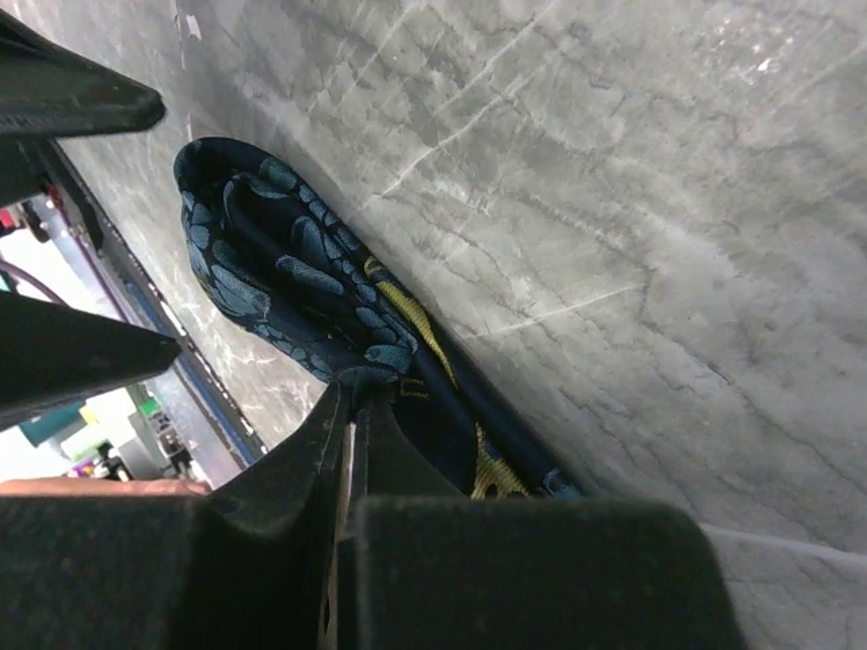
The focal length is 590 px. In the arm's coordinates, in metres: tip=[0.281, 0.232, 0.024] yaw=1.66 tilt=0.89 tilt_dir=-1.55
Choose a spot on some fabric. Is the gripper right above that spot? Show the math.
Fabric: at (290, 276)
Going straight down, the gripper lands at: (398, 369)
Gap right in the picture: about -0.023 m
Gap up in the picture: about 0.026 m
Picture right, in the arm's axes = (cos(yaw), sin(yaw)) = (cos(1.66), sin(1.66)) = (-0.089, 0.996)
Picture up, in the arm's axes = (-sin(yaw), cos(yaw)) = (-0.996, -0.089)
Move = gap right * picture right + gap up * picture up = -0.023 * (-0.089, 0.996) + 0.026 * (-0.996, -0.089) = (-0.024, -0.025) m
New position = tip + move = (0.281, 0.232) + (-0.024, -0.025) = (0.257, 0.207) m
Distance to move = sqrt((-0.024)^2 + (-0.025)^2) = 0.035 m
Lined up (within 0.02 m)? 0.035 >= 0.02, so no
